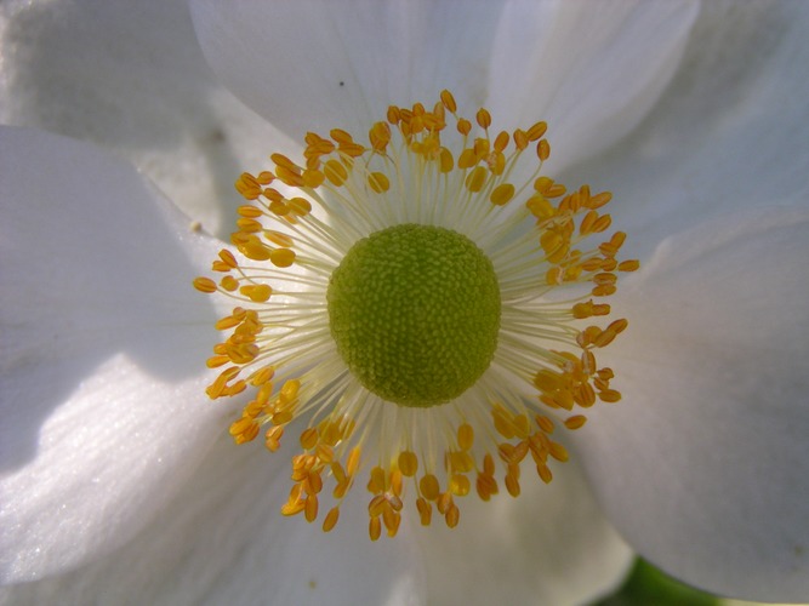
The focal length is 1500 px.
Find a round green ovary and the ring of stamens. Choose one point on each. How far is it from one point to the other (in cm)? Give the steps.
Round green ovary: pixel (415, 314), depth ≈ 6.2 cm
Ring of stamens: pixel (525, 338), depth ≈ 6.8 cm
Offset across the image ≈ 0.5 cm
Depth offset = 6.8 − 6.2 = 0.6 cm
Straight-line distance = √(offset across the image² + depth offset²) = √(0.5² + 0.6²) = 0.8 cm
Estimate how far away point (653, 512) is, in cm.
6.6
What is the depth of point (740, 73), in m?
0.07
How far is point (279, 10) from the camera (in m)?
0.07
